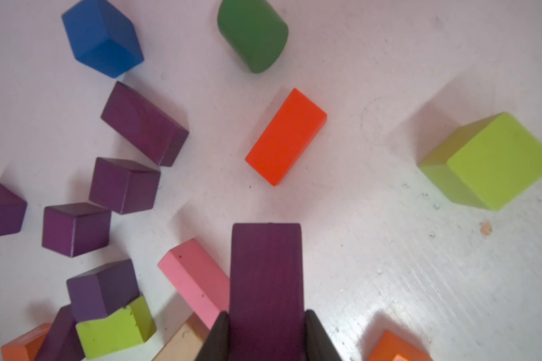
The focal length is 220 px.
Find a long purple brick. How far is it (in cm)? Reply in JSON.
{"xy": [266, 357], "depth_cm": 8.9}
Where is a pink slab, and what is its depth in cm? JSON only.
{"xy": [187, 265], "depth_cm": 14.4}
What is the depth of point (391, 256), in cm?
13.9
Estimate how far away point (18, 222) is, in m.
0.207
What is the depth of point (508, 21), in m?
0.117
